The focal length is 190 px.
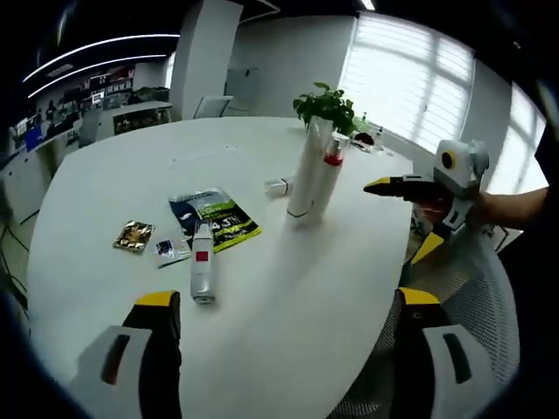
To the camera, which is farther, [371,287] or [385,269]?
[385,269]

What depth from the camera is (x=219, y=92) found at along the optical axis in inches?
96.75

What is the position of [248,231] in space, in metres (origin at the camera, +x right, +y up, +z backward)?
(-0.057, -0.037, -0.293)

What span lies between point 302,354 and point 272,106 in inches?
127.33

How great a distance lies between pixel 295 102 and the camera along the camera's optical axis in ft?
3.100

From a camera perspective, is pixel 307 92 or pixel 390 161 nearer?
pixel 390 161

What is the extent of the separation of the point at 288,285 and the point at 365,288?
0.396ft

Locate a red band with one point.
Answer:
(334,161)

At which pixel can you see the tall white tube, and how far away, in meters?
(306, 170), 0.254 meters

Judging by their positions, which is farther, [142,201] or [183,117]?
[183,117]

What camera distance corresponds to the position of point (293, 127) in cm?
114.8

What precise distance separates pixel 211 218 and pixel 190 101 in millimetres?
2779

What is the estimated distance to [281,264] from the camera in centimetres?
25.8

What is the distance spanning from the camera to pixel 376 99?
1.879 meters

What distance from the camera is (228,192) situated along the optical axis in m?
0.375

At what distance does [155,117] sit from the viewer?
241.5 cm

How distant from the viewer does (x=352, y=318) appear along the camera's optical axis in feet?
0.660

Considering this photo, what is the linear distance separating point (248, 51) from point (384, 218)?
382.6 centimetres

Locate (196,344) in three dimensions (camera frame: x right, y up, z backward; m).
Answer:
(-0.091, -0.143, -0.140)

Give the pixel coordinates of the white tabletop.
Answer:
(105,192)
